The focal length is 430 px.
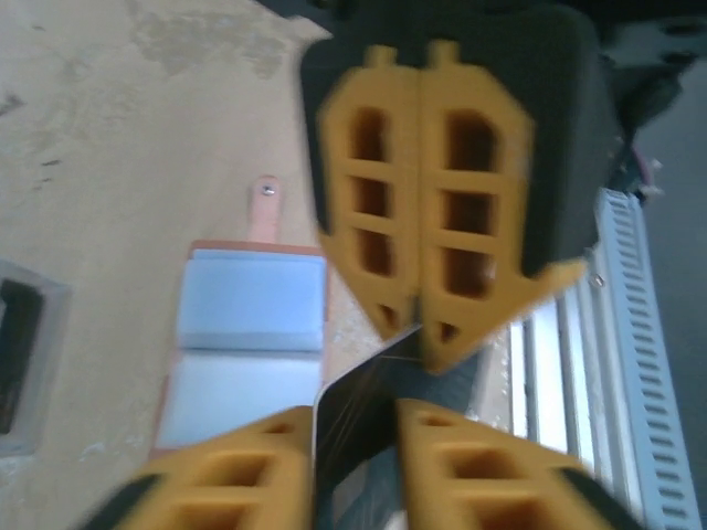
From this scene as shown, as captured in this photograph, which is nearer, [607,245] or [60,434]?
[60,434]

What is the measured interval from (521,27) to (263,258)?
271 millimetres

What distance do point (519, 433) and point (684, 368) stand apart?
15.5 centimetres

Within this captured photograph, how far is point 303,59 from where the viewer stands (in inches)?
3.35

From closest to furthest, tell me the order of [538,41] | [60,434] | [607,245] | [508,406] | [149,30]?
[538,41]
[60,434]
[508,406]
[607,245]
[149,30]

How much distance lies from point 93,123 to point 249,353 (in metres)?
0.24

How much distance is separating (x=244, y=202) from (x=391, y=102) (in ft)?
0.94

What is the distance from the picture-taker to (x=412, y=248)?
85 millimetres

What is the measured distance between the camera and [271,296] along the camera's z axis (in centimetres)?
30.2

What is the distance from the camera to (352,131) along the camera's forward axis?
0.09m

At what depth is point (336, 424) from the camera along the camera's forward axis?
76mm

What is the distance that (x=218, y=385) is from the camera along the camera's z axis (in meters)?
0.27

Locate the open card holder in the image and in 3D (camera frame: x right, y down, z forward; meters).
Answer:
(249,331), at (-0.067, 0.047, 0.289)

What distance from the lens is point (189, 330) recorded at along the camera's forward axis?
0.928ft

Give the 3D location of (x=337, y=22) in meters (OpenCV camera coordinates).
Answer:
(-0.002, -0.045, 0.080)

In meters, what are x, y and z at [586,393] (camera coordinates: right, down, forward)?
(0.174, 0.097, 0.314)

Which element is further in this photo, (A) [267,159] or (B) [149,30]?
(B) [149,30]

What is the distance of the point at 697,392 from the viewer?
0.33 meters
